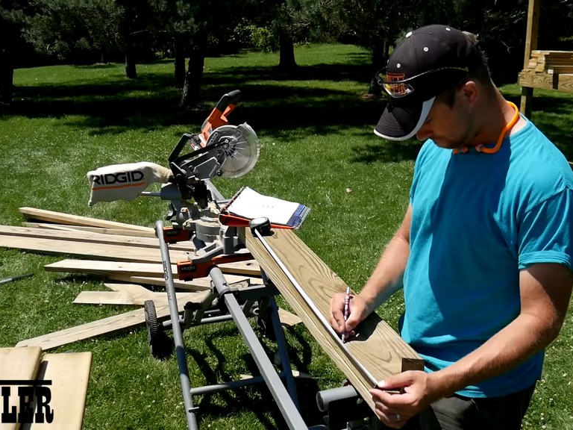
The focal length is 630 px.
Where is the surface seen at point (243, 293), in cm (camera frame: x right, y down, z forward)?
(-21, 39, 317)

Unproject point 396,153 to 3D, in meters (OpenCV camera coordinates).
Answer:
(1.78, -1.00, 10.19)

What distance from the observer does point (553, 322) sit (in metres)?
1.55

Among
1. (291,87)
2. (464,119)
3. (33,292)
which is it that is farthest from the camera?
(291,87)

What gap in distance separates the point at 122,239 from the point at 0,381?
135 inches

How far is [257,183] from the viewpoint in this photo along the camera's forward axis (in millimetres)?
8532

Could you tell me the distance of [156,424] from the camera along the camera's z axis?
148 inches

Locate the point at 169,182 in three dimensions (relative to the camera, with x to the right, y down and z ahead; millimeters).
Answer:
(-677, -189, 3723)

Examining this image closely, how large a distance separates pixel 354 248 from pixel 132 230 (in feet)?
7.50

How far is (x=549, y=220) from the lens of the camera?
5.01 ft

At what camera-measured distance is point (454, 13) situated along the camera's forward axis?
1081cm

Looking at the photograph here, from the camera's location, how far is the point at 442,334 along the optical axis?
187 centimetres

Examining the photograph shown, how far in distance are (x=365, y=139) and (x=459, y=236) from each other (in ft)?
31.6

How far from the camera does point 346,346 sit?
1882 millimetres

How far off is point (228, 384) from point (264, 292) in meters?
0.76

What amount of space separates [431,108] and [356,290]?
3.68 m

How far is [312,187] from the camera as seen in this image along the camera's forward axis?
8267 mm

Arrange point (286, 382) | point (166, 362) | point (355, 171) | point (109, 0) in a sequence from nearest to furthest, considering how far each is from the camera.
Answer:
point (286, 382) → point (166, 362) → point (355, 171) → point (109, 0)

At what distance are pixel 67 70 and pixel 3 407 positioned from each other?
24.5 meters

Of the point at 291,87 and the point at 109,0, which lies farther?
the point at 291,87

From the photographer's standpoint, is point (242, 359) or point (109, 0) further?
point (109, 0)

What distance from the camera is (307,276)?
2386 mm

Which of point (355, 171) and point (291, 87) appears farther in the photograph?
point (291, 87)
